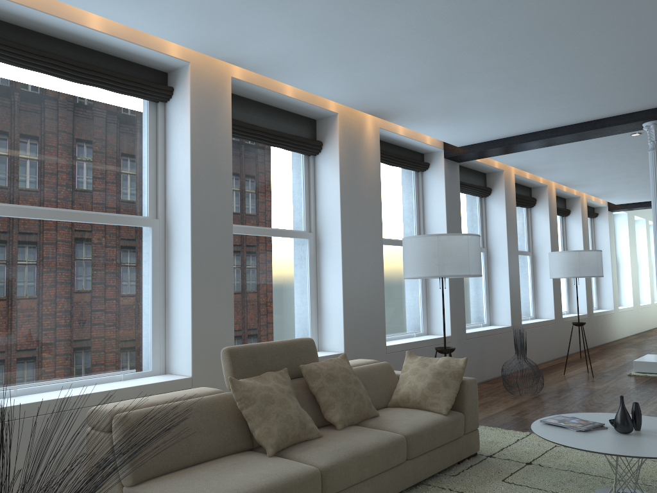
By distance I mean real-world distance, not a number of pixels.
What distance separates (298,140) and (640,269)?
13.7 metres

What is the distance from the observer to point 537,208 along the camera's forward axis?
33.0 ft

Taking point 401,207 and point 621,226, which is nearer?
point 401,207

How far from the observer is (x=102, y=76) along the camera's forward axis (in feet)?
13.0

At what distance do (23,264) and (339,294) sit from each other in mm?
2802

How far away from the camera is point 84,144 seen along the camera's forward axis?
3.98 m

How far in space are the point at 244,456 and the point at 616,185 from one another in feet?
30.2

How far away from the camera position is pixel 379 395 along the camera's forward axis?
13.9 feet

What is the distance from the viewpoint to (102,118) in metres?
4.10

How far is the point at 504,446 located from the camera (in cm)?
446

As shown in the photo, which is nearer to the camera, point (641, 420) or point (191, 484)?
point (191, 484)

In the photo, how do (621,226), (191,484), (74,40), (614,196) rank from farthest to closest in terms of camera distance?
(621,226), (614,196), (74,40), (191,484)

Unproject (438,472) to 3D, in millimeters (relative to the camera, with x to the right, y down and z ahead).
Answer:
(733, 1502, 3789)

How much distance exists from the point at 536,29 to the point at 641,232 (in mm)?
14010

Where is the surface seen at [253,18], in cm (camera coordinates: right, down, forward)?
(-48, -144, 360)

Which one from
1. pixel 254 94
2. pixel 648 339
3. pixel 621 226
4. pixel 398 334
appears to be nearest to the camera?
pixel 254 94

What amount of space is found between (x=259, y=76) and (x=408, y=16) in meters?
1.61

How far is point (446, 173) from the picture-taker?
7.19m

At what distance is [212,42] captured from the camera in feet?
12.8

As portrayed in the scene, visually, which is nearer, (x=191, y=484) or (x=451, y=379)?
(x=191, y=484)

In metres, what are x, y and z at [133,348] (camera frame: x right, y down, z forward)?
(-1.41, 0.74, 4.12)

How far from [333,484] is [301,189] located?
10.7ft

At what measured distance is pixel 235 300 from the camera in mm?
4870
